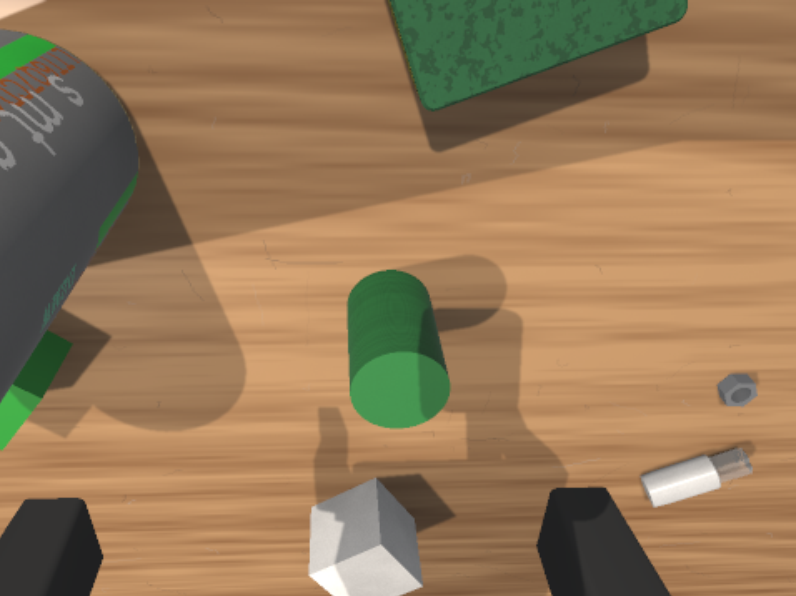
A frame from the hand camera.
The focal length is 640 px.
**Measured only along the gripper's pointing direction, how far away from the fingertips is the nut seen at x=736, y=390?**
14.8 centimetres

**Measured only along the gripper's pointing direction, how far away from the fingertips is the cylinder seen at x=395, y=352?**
9.7 centimetres

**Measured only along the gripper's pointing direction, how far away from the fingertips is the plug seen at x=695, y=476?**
13.7 centimetres

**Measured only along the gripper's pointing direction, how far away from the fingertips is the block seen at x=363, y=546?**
11.4 centimetres

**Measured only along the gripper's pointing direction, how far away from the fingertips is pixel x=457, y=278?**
14.7 centimetres

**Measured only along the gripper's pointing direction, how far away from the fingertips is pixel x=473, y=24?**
11.4 centimetres

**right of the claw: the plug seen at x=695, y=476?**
yep

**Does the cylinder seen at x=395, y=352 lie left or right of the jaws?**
right

